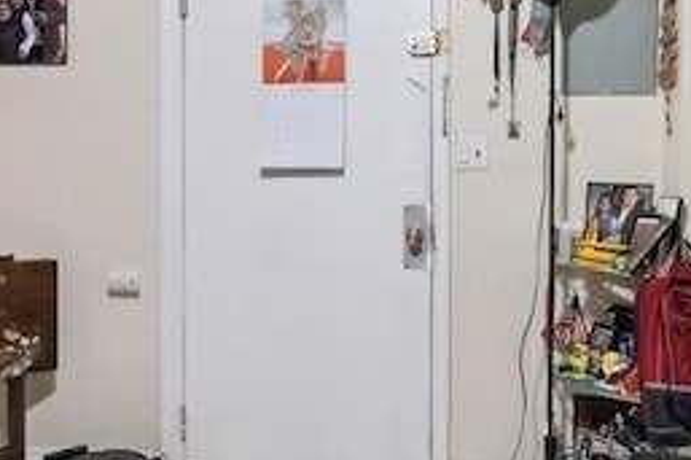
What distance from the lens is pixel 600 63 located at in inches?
104

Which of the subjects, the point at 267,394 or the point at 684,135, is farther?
the point at 267,394

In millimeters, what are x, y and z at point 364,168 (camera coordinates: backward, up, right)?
(-2807, 224, 71)

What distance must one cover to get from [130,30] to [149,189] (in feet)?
1.93

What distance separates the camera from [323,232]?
2.86m

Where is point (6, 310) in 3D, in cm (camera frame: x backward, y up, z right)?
(-276, -26, -113)

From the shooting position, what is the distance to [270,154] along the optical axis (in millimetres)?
2868

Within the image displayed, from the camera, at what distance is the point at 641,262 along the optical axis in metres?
2.37

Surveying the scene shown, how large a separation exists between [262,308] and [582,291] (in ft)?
3.70

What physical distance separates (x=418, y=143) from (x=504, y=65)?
398mm

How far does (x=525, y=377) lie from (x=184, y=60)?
166 cm

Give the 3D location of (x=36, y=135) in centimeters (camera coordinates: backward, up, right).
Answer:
(-302, 36, -115)

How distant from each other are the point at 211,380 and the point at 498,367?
3.42ft

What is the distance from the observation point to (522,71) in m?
2.68

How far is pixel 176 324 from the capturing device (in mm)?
2978

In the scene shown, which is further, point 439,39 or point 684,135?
point 439,39

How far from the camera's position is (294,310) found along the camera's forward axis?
9.51 ft

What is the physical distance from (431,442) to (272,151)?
1.17 meters

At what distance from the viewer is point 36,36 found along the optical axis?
118 inches

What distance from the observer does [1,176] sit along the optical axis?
10.0 ft

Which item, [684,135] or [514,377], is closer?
[684,135]
